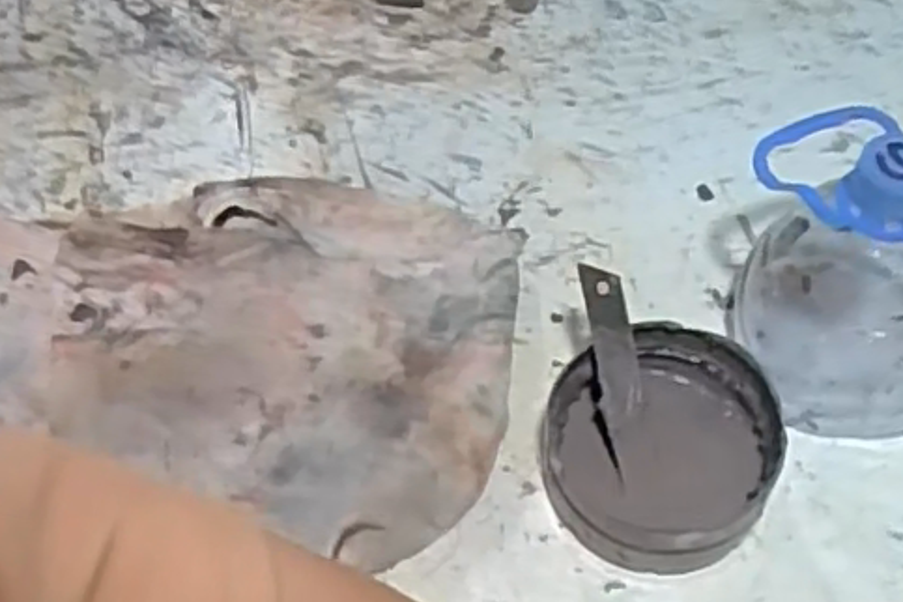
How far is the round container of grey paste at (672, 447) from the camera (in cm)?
42.7
